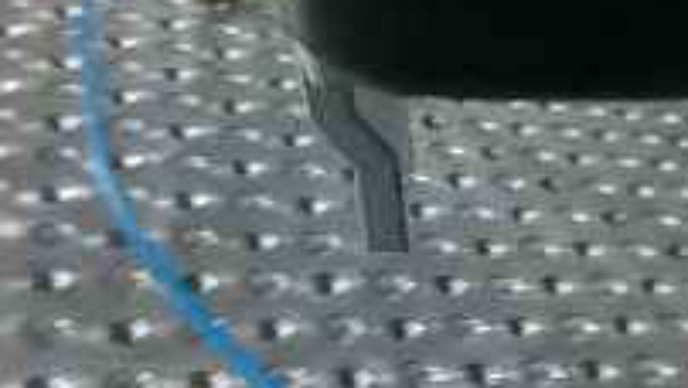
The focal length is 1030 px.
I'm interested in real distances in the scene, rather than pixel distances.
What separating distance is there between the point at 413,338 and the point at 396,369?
0.011 meters

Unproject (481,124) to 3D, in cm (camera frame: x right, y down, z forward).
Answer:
(4.1, -2.1, 30.3)

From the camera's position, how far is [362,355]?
0.708 ft

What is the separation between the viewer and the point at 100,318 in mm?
211

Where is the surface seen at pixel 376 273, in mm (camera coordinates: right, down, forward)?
(7, 18, 237)

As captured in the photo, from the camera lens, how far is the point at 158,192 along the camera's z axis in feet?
0.807

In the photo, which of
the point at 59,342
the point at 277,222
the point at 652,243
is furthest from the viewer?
the point at 652,243

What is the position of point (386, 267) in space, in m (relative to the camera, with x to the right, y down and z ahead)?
(0.010, 0.017, 0.240)

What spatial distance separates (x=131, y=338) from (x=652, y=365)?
11.4 centimetres

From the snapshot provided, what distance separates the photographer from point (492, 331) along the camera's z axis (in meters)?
0.229

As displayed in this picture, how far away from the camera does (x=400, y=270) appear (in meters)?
0.240

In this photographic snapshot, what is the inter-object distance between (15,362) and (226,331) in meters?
0.039

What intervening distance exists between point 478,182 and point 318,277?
0.064 m

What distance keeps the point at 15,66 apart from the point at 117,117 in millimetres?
31

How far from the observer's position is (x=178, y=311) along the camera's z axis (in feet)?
0.710

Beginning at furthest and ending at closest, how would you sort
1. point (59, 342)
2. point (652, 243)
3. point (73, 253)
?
1. point (652, 243)
2. point (73, 253)
3. point (59, 342)

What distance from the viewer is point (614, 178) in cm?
29.4

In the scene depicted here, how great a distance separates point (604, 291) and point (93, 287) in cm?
11.9

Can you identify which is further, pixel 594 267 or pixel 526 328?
pixel 594 267

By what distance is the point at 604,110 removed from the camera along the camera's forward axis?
0.326 m

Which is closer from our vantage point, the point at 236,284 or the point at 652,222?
the point at 236,284

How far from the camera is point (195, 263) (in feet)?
0.750

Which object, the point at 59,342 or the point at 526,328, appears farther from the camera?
the point at 526,328
